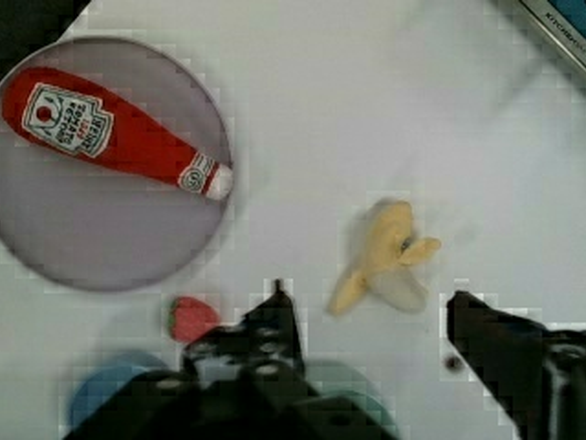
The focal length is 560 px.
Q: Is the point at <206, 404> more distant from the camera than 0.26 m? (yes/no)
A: No
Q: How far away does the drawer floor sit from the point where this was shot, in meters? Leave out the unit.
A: Can't see any drawer floor
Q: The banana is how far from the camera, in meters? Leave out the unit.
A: 0.567
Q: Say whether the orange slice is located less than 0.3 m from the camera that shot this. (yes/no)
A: Orange slice not found
